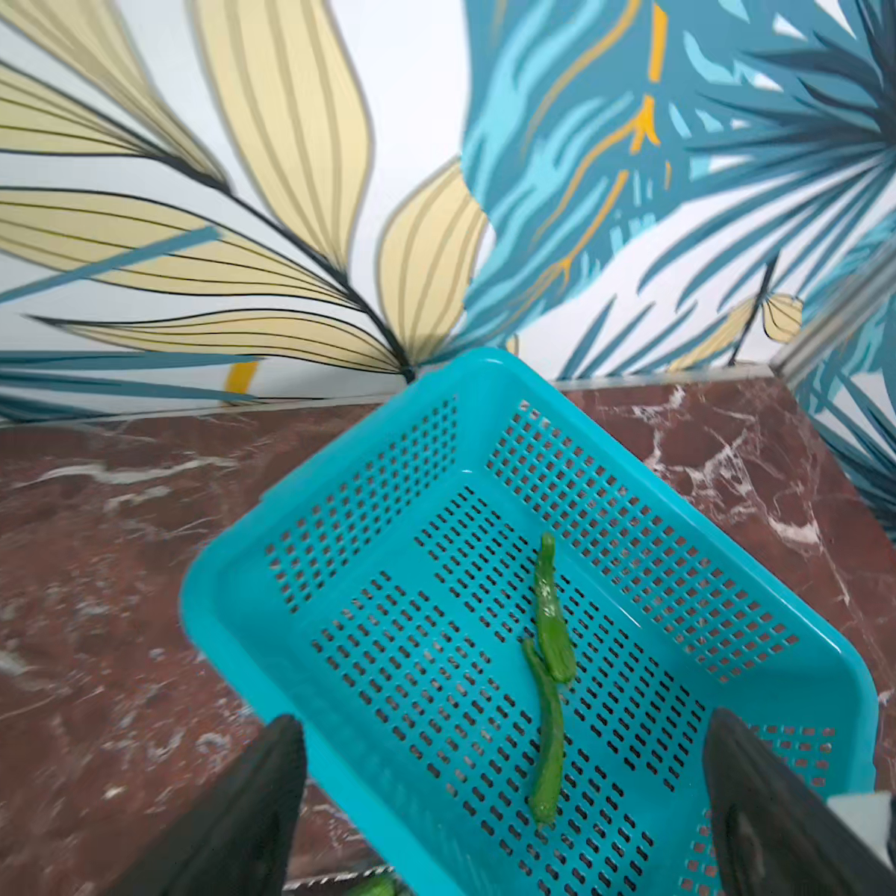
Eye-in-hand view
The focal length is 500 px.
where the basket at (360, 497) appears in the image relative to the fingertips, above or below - above
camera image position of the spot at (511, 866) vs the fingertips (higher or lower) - lower
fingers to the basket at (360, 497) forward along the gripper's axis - 22 cm
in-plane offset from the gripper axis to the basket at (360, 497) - left: 9 cm, then down: 9 cm
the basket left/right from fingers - left: 9 cm
